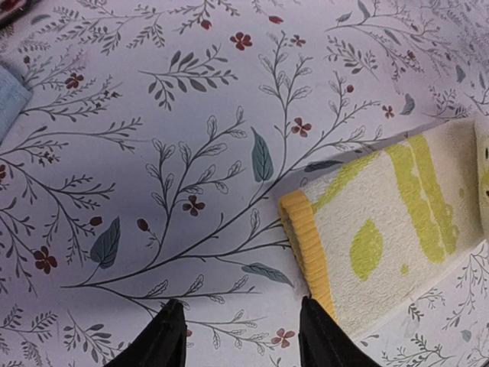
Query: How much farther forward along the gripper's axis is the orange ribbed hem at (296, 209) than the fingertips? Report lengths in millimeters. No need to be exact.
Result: 57
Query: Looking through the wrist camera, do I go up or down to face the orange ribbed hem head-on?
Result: up
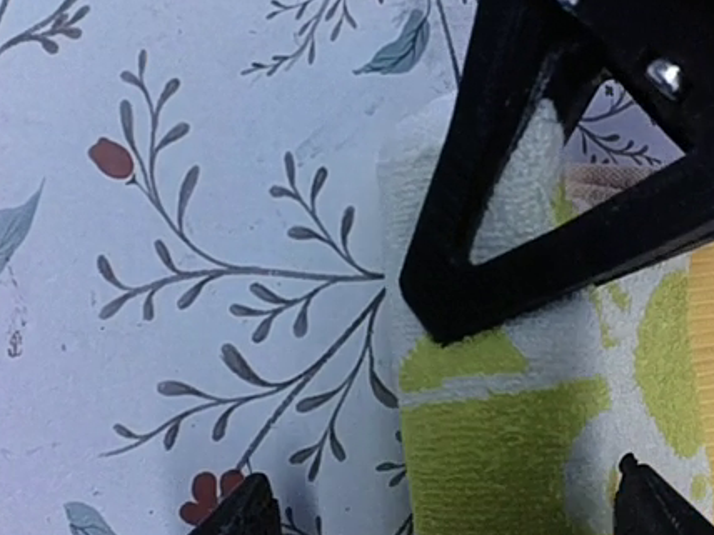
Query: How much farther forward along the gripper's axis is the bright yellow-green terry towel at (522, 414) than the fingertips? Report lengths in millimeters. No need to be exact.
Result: 10
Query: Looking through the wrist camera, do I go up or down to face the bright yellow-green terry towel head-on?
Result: up
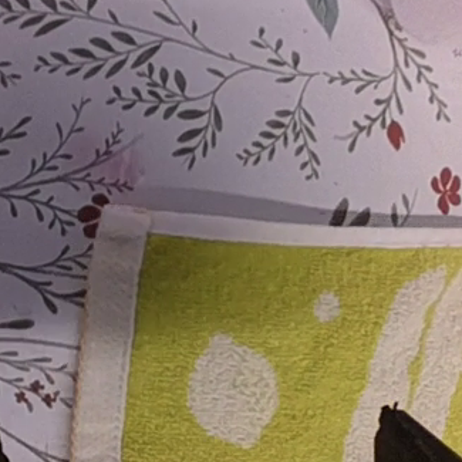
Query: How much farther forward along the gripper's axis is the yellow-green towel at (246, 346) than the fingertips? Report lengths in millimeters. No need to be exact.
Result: 52
